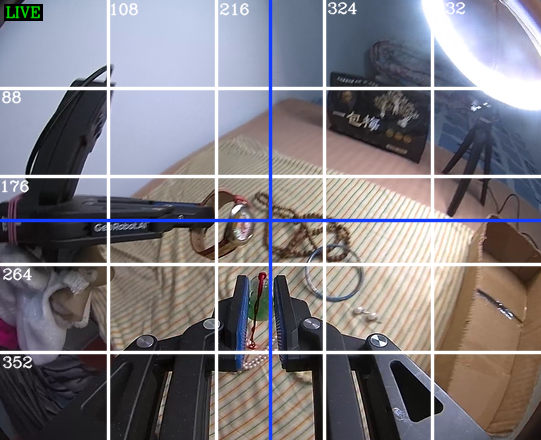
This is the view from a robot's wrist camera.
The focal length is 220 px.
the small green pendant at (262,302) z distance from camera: 119 millimeters
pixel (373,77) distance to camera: 864 millimeters
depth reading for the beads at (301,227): 297 millimeters
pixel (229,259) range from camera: 280 millimeters
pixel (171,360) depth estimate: 60 millimeters
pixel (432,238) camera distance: 250 millimeters
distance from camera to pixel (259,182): 374 millimeters
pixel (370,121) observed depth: 396 millimeters
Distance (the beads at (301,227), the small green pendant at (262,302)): 188 millimeters
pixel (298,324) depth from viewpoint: 80 millimeters
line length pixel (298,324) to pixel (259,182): 314 millimeters
